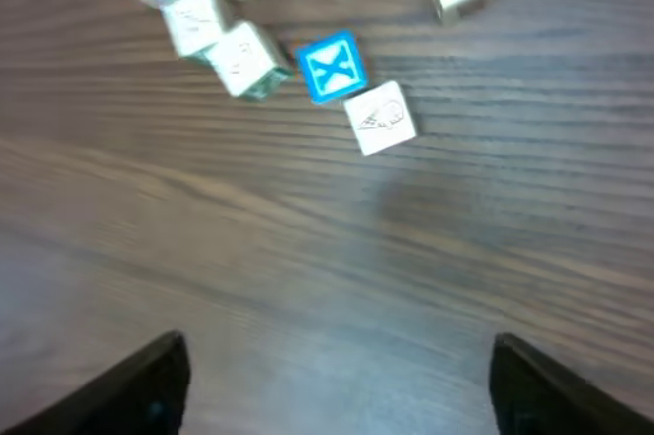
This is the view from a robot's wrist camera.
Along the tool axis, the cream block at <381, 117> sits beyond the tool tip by 13.6 cm.
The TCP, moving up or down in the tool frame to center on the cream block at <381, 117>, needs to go 2.4 cm up.
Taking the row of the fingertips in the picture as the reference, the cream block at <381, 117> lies above it.
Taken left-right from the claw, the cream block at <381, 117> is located 2.1 cm right.
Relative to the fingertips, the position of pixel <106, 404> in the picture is lower.
